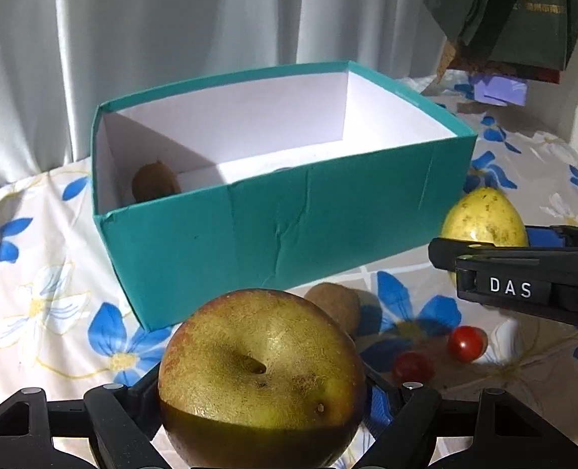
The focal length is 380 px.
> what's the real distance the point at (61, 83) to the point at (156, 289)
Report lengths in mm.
335
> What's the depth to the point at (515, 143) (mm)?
519
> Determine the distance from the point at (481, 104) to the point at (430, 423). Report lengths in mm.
702
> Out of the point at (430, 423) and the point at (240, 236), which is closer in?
point at (430, 423)
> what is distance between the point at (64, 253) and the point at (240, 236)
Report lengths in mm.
204
